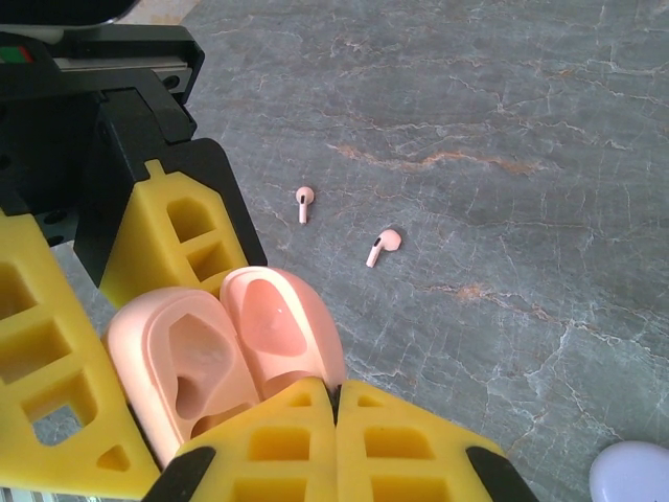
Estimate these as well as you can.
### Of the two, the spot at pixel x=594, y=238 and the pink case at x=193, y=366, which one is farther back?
spot at pixel x=594, y=238

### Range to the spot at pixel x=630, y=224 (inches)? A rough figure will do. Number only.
10

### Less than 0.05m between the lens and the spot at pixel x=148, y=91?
no

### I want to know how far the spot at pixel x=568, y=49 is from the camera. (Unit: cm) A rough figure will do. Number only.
32

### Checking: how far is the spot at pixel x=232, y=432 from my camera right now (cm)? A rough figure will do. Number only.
7

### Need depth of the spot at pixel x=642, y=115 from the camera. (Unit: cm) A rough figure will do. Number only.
28

